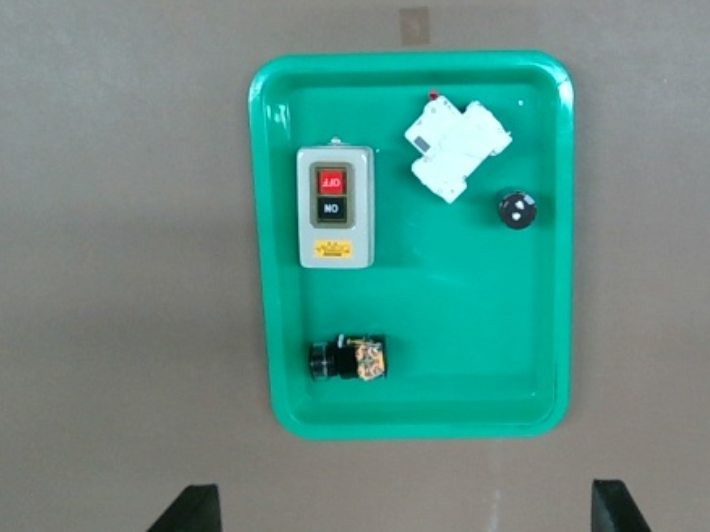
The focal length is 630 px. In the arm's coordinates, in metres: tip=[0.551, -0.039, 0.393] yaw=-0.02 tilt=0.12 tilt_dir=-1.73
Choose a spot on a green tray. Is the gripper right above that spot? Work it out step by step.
Green tray: at (467, 294)
Where the gripper would land: (445, 233)
Gap right in the picture ≈ 0.018 m
Gap up in the picture ≈ -0.056 m
Picture right, in the arm's axes = (cos(yaw), sin(yaw)) = (cos(-0.02), sin(-0.02)) = (1.000, -0.020)
Picture up, in the arm's axes = (-sin(yaw), cos(yaw)) = (0.020, 1.000)
Move = gap right × picture right + gap up × picture up = 0.018 × (1.000, -0.020) + (-0.056) × (0.020, 1.000) = (0.017, -0.056) m
Goal = tip + move = (0.551, -0.039) + (0.017, -0.056) = (0.568, -0.095) m
Distance to move = √(0.017² + (-0.056)²) = 0.059 m
Lined up (within 0.02 m)? 0.059 ≥ 0.02, so no
